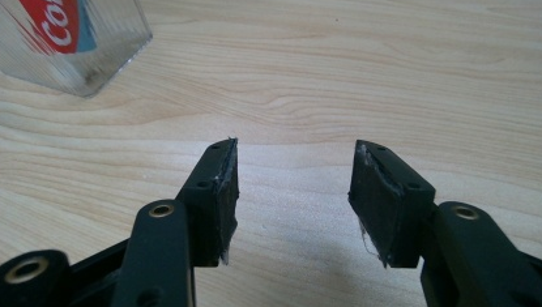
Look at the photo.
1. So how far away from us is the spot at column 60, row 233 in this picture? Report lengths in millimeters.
About 148 mm.
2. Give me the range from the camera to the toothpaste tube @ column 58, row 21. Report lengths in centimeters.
About 16.8 cm.
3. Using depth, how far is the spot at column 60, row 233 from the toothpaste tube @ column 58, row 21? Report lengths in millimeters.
About 123 mm.
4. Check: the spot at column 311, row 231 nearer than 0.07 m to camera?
No.
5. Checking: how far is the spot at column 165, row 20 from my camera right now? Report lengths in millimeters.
About 252 mm.
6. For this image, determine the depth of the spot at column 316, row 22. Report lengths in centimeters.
About 22.9 cm.
